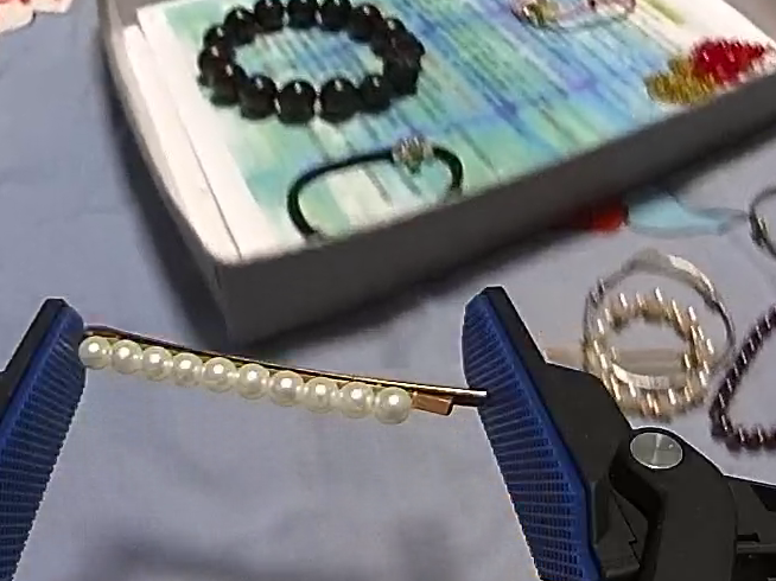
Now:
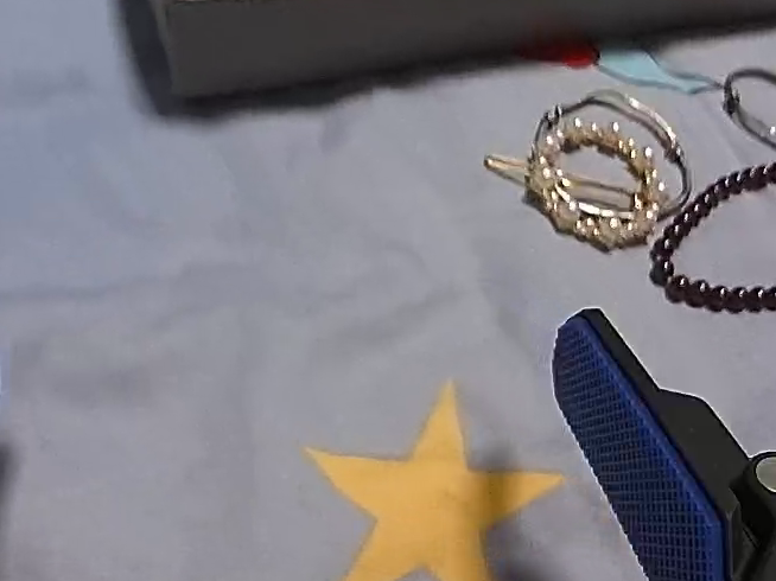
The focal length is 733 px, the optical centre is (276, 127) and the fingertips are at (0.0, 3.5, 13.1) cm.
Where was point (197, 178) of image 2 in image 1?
[269, 427]
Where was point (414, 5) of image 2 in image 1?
[458, 218]
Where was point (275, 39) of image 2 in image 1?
[328, 279]
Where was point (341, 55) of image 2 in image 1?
[390, 276]
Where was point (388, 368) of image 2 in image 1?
out of view
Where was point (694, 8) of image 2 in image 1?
[711, 140]
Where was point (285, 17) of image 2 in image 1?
[337, 258]
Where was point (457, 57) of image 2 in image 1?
[496, 248]
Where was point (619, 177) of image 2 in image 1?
[668, 341]
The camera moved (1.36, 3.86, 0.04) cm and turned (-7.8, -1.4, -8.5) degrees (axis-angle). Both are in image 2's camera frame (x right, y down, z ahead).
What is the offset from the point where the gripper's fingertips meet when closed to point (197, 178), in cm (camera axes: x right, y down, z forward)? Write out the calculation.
Same point in image 1: (269, 427)
Lens distortion: too large to triangulate
Depth ≈ 18.6 cm
Right of the camera = (x - centre x) × depth / focal length = (197 - 276) × 18.6 / 733 = -2.0 cm
Down from the camera = (y - centre y) × depth / focal length = (178 - 127) × 18.6 / 733 = 1.3 cm
From the fingertips = (right, down, depth) - fingertips = (-2.0, 1.3, 18.6) - (0.0, 3.5, 13.1) = (-2.0, -2.2, 5.5) cm
Between the fingers? no
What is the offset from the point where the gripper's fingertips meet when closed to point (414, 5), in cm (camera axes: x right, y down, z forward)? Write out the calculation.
Same point in image 1: (458, 218)
Lens distortion: small
Corrected for the turn = (458, 218) rotated by (7.8, 1.4, 8.5) degrees = (467, 145)
Shift in y = 145 - 5 = 140 px
Pixels from centre = 145 - 127 = 18 px
Depth = (focal length × move down - pixels from centre × move ahead) / shift = (733 × 3.86 - 18 × 0.04) / 140 = (2829.38 - 0.72) / 140 = 2828.66 / 140 = 20.2 cm
Right of the camera = (x - centre x) × depth / focal length = (414 - 276) × 20.2 / 733 = 3.8 cm
Down from the camera = (y - centre y) × depth / focal length = (5 - 127) × 20.2 / 733 = -3.4 cm
From the fingertips = (right, down, depth) - fingertips = (3.8, -3.4, 20.2) - (0.0, 3.5, 13.1) = (3.8, -6.9, 7.1) cm
Between the fingers? no
